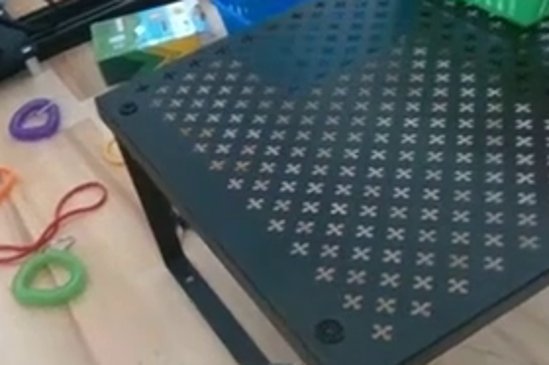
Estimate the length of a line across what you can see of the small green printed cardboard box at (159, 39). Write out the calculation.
Actual size ≈ 10.5 cm
Endpoints: (97, 55), (207, 27)
Apparent size = √((207 - 97)² + (55 - 27)²) = 114 px
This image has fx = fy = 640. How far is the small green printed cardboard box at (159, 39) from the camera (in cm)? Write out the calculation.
Depth = focal length × actual size / apparent size = 640 × 10.5 / 114 = 58.9 cm
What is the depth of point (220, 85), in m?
0.32
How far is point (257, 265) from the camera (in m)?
0.24
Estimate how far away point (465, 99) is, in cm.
27.7
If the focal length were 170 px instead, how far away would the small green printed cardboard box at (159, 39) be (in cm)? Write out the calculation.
Depth = focal length × actual size / apparent size = 170 × 10.5 / 114 = 15.7 cm
